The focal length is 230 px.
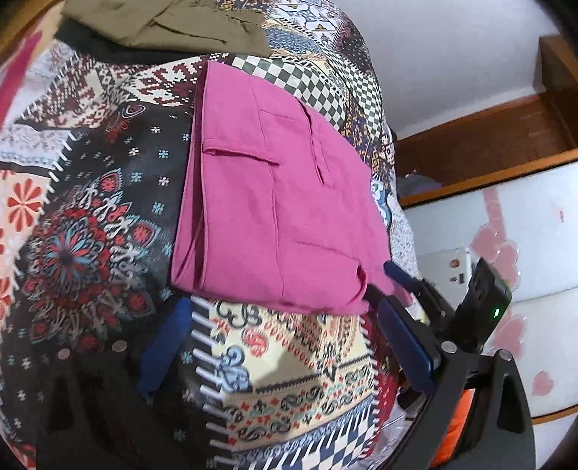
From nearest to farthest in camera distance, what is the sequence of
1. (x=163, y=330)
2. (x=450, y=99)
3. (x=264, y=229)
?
(x=163, y=330)
(x=264, y=229)
(x=450, y=99)

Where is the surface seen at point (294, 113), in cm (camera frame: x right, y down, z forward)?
(0.5, -10.8, 18.7)

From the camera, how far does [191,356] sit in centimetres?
8.9

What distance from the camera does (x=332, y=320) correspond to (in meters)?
0.156

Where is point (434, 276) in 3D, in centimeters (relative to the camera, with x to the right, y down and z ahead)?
(68.2, 19.4, 91.7)

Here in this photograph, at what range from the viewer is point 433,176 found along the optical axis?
1818 mm

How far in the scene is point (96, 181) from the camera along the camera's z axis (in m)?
0.093

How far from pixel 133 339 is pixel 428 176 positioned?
233.3cm

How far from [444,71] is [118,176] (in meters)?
2.190

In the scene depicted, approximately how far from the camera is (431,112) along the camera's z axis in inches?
68.97

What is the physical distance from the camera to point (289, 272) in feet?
0.426

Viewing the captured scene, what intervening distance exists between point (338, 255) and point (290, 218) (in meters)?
0.048

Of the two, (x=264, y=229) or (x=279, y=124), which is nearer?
(x=264, y=229)

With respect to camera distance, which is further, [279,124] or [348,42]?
[348,42]

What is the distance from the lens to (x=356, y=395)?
0.452 feet

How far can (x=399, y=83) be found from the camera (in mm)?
1477

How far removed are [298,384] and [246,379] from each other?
34mm

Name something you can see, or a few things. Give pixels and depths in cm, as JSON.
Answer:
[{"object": "patchwork bedspread", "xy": [95, 235], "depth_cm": 8.5}, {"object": "pink pants", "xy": [280, 201], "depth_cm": 14.2}]
